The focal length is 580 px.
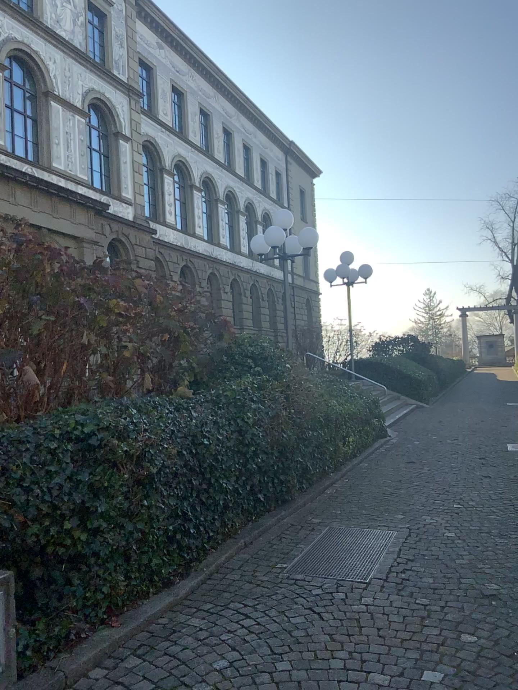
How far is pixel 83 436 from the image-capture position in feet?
12.3

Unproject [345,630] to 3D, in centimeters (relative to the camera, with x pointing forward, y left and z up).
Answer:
(344, -52, -176)

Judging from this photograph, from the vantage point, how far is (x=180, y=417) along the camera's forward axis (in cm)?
478

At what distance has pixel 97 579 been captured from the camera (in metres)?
3.53

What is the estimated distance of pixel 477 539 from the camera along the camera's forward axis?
491 centimetres

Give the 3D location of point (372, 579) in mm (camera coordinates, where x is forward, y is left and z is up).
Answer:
(4168, -828, -1753)

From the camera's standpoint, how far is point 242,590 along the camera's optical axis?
405 centimetres

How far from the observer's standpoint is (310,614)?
12.0 ft

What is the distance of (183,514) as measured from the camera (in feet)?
15.1

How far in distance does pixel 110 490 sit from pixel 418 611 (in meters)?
2.11

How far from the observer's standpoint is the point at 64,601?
336 centimetres

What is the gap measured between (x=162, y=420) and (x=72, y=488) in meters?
1.05

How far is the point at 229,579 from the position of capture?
13.9 feet

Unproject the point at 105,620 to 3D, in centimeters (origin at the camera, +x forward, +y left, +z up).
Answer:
(350, 93, -172)
